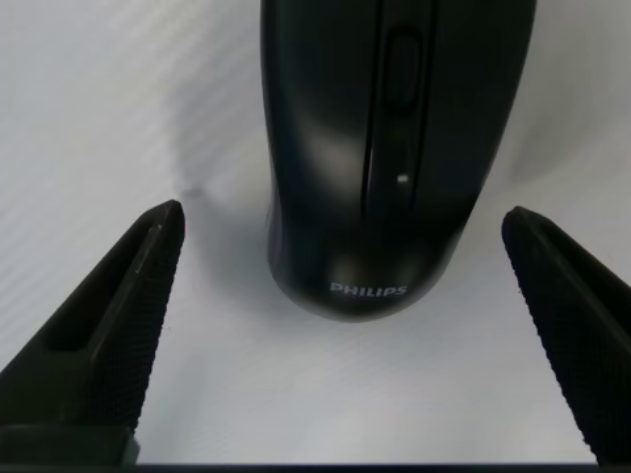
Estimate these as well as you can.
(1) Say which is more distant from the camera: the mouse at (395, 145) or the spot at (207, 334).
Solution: the spot at (207, 334)
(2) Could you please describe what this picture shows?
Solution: A black Philips computer mouse rests on a pale surface, with two dark gripper fingers reaching in from the left and right edges.
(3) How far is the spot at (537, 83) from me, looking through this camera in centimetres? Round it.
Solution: 12 centimeters
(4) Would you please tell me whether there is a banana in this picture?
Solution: No, there is no banana in this picture.
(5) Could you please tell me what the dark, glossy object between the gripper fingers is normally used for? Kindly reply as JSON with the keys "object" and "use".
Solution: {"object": "computer mouse", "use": "moving the pointer and clicking on items on a computer screen"}
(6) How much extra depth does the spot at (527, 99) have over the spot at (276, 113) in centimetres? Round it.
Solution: 3 centimeters
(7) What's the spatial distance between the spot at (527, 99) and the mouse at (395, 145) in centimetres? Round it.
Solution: 5 centimeters
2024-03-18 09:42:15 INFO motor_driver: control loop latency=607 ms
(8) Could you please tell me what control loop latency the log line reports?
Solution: 607 ms
